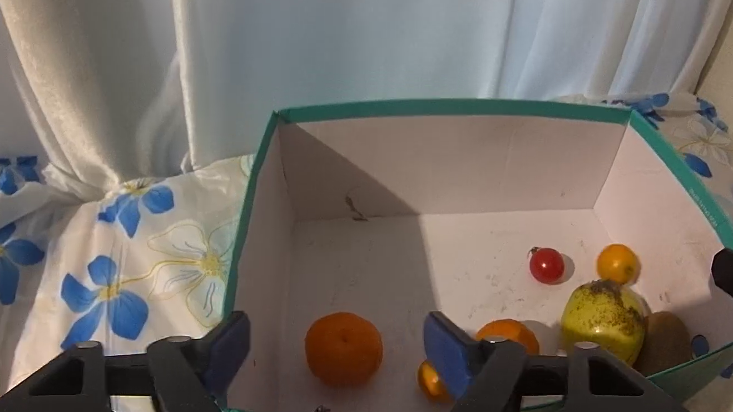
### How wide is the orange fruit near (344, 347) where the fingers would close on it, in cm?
I'd estimate 4.5 cm.

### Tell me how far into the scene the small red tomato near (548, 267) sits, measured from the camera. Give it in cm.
Its depth is about 27.1 cm.

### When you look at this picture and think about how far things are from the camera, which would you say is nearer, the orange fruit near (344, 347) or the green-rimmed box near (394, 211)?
That would be the orange fruit.

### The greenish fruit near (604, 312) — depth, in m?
Approximately 0.203 m.

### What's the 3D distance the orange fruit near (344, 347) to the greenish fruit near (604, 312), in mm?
155 mm or so.

